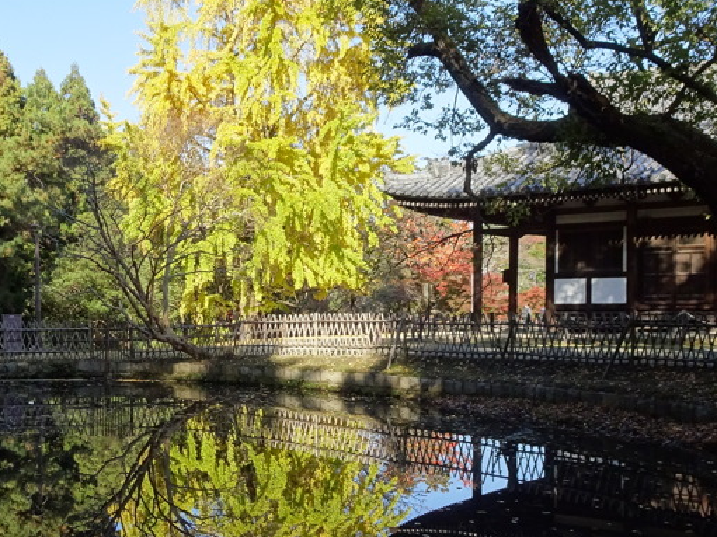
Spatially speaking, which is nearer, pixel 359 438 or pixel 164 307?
pixel 359 438

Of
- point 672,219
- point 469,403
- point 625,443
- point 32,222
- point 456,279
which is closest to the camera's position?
point 625,443

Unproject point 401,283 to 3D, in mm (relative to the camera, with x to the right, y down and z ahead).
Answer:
(1630, 653, 34797)

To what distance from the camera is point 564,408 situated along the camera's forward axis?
14045 mm

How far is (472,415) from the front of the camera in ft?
47.8

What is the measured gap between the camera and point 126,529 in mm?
6753

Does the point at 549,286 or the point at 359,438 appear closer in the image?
the point at 359,438

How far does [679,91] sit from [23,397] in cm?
1357

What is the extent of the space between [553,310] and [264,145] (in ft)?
26.3

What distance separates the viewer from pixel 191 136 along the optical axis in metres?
22.1

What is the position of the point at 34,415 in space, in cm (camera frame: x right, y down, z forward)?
(-569, 258, 1440)

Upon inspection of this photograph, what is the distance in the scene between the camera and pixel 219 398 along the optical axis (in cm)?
1756

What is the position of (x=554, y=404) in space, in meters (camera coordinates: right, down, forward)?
(3.15, 2.24, 14.57)

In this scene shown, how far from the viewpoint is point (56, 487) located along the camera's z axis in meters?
8.29

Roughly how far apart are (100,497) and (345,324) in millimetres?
12935

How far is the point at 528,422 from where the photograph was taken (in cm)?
1368

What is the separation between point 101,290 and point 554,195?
626 inches

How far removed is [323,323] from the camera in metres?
21.0

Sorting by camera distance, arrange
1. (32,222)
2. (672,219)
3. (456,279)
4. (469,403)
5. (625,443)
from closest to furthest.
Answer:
(625,443) → (469,403) → (672,219) → (32,222) → (456,279)

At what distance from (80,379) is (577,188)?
13262 mm

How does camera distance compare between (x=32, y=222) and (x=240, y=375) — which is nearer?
(x=240, y=375)

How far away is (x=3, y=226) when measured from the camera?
27429 mm

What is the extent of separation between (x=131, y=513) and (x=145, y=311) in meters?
15.7
